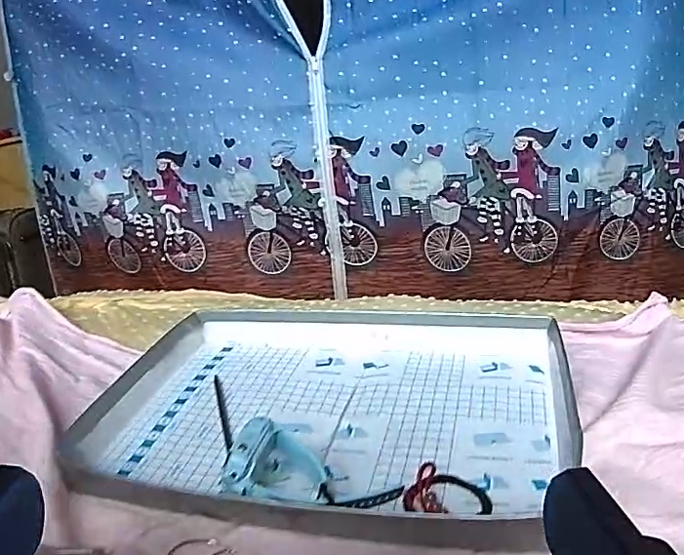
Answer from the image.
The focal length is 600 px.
(1) Can you tell how far point (309, 549) is from the camera?
Solution: 320 mm
(2) Looking at this photo, is point (646, 49) farther from the camera than point (157, 189)?
Solution: nope
(3) How far away does point (445, 251) sit from the point where this was shot?
Solution: 1152 mm
(4) Guess how far point (297, 57) is from the lens.
Solution: 1089 mm
